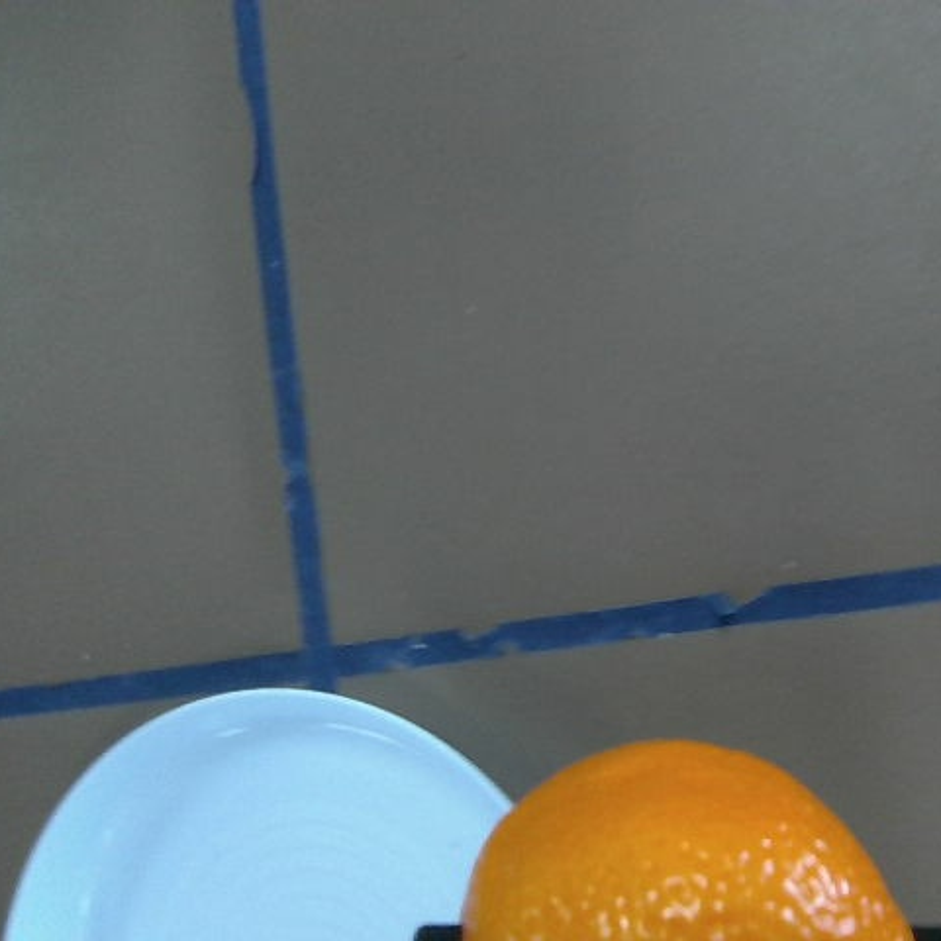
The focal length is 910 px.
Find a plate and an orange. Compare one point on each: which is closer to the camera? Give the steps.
Plate: at (287, 814), depth ≈ 27.6 cm
Orange: at (663, 841), depth ≈ 14.6 cm
Comparison: 14.6 < 27.6
Answer: orange
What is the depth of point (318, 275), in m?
0.30
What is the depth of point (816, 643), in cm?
25.5
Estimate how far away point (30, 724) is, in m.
0.30
